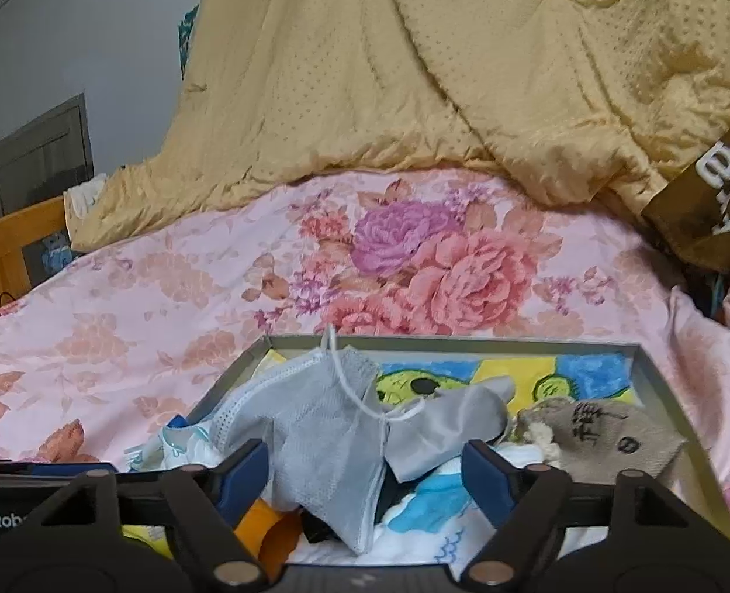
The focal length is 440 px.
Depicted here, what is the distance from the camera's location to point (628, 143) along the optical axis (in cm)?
44.3

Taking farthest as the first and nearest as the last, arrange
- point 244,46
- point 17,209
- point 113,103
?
point 17,209 > point 113,103 > point 244,46

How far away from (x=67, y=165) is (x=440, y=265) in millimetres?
1588

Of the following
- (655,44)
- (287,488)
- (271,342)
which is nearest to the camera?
(287,488)

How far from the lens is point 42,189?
4.707 ft

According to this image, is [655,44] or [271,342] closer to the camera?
[271,342]

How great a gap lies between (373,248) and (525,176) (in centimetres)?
21.5

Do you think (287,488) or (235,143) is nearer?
(287,488)

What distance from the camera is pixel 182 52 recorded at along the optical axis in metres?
1.068

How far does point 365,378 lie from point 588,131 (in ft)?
1.520

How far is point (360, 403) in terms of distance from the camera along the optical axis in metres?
0.199

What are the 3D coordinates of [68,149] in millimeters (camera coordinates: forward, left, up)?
(1324, 1135, 603)

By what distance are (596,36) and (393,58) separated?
386 mm

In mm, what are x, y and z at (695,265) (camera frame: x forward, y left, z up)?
(412, -396, 50)

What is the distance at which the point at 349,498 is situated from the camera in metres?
0.172

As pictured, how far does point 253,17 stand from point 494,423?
1.063 meters

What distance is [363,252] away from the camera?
530mm

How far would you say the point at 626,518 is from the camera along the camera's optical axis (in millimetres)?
61

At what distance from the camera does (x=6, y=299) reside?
491 millimetres

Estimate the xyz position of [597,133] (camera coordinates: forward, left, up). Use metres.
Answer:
(0.462, -0.288, 0.212)

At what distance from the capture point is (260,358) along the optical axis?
1.314 feet

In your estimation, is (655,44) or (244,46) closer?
(655,44)

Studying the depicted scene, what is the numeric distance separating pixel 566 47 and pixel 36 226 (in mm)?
957
